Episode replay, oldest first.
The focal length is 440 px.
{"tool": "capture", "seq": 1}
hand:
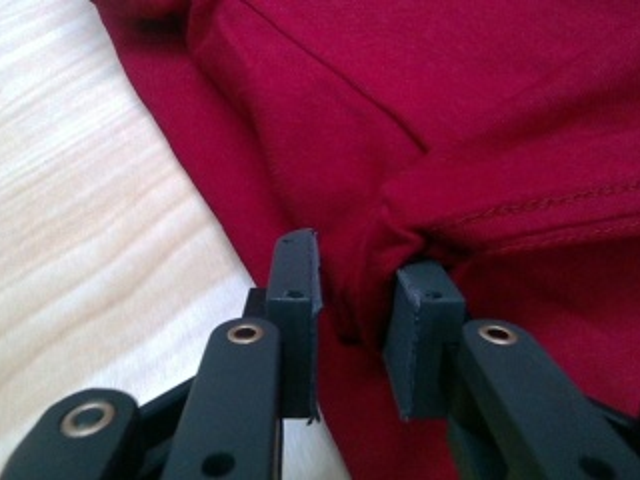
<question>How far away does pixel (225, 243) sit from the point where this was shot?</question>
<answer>roughly 0.125 m</answer>
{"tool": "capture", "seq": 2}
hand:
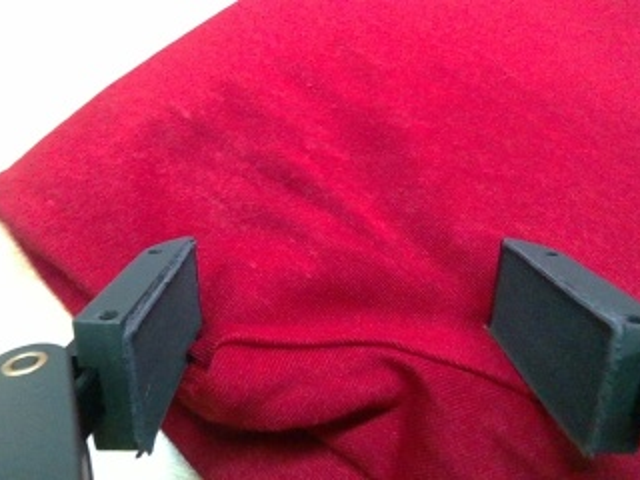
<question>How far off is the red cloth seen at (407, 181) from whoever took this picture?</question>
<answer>roughly 0.134 m</answer>
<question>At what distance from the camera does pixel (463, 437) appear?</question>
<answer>roughly 0.083 m</answer>
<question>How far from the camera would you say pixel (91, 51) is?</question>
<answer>roughly 0.161 m</answer>
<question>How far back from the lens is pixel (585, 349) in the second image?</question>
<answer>roughly 0.071 m</answer>
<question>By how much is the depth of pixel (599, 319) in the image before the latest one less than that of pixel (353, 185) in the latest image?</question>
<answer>0.039 m</answer>
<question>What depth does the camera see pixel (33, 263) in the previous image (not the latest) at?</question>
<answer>roughly 0.138 m</answer>
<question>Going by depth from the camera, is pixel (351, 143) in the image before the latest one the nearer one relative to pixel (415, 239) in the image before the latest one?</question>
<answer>no</answer>
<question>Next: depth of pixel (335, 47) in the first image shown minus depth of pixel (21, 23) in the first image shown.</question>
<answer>roughly -0.044 m</answer>
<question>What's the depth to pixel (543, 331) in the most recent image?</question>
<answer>roughly 0.082 m</answer>
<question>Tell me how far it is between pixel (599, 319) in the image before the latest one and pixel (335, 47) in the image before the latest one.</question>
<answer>roughly 0.128 m</answer>
